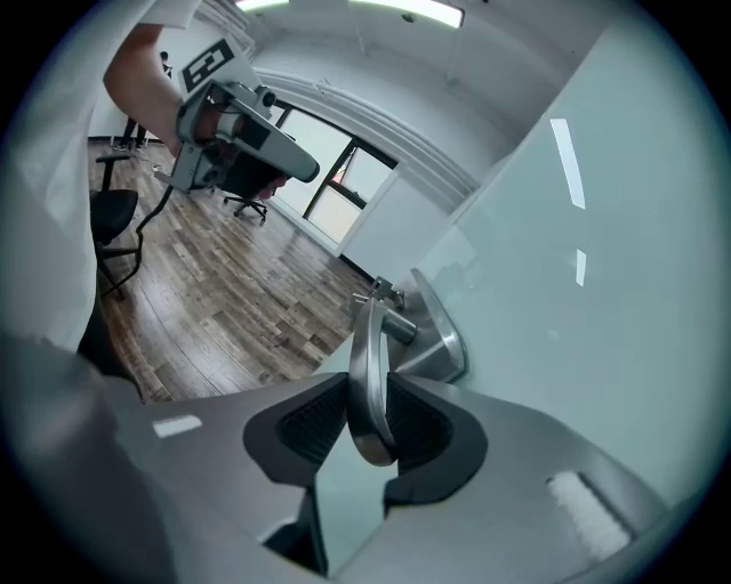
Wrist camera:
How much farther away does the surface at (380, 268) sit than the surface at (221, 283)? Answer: 137 centimetres.
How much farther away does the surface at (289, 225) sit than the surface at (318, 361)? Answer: 116 centimetres.
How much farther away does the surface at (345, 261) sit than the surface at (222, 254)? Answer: 129 centimetres.
